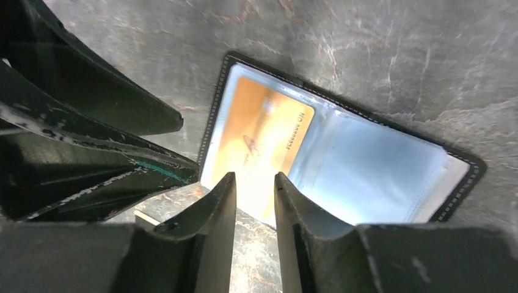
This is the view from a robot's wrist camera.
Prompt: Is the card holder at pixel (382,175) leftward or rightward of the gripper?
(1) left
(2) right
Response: 2

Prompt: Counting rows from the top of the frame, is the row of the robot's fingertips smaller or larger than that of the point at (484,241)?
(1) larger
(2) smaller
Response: 2

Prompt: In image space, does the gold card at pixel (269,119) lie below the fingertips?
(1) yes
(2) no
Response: 2

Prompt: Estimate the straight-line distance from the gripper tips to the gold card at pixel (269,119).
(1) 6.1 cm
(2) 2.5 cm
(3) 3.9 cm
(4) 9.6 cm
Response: 3

